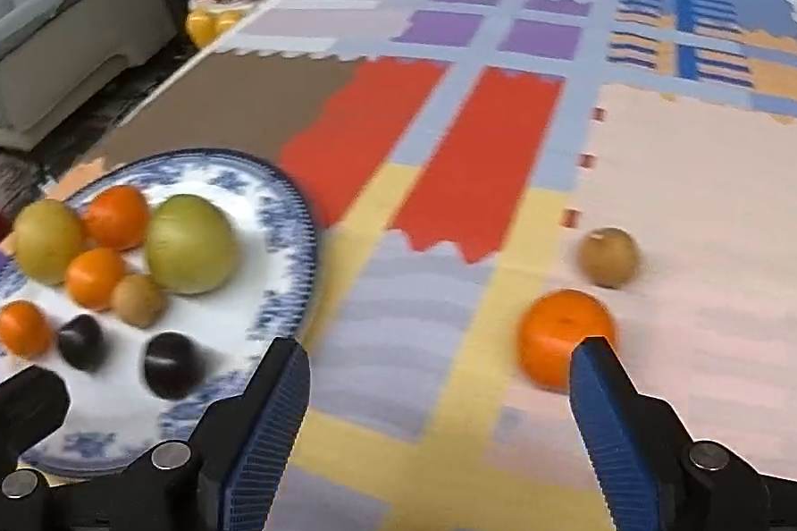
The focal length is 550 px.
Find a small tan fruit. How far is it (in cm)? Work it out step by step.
Pixel: (607, 256)
Opposite edges: (582, 270), (635, 243)
Size in pixels = √((635 - 582)² + (270 - 243)²) = 59 px
Physical size ≈ 2.6 cm
Depth = focal length · physical size / size in pixels = 550 · 2.6 / 59 = 24.2 cm
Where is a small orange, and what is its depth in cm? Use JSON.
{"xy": [90, 280], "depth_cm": 23.4}
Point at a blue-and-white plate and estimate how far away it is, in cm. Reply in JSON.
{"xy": [115, 421], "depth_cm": 19.7}
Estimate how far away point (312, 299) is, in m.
0.233
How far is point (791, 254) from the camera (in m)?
0.244
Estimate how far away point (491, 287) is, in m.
0.249
